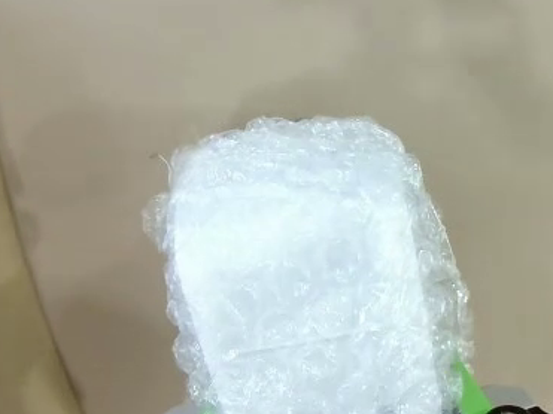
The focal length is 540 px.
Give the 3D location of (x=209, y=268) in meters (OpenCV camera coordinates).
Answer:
(-0.013, 0.012, 0.107)

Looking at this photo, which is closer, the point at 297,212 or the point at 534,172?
the point at 297,212

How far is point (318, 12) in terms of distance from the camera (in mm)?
177

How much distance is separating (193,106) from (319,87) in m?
0.046

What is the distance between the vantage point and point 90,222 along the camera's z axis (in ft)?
0.690

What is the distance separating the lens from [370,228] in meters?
0.103

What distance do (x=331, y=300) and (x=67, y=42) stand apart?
0.504ft

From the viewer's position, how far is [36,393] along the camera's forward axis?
0.200 m

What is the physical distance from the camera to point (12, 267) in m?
0.204

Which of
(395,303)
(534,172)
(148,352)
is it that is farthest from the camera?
(148,352)

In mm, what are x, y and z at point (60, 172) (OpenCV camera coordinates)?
(-88, -14, 207)

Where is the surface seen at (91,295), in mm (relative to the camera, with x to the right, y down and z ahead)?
(-78, 37, 218)

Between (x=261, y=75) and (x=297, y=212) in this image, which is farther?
(x=261, y=75)

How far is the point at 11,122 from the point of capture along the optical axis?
8.12 inches

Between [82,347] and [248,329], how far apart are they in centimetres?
15.0

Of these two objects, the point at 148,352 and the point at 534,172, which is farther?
the point at 148,352

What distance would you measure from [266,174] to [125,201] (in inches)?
4.28

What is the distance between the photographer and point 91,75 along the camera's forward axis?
7.72 inches

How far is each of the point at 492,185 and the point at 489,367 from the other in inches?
2.91

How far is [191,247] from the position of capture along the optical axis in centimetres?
10.9

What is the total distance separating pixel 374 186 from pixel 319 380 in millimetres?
40

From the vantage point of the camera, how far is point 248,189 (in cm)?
11.1

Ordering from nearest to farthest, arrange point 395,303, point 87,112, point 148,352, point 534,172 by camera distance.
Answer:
point 395,303
point 534,172
point 87,112
point 148,352
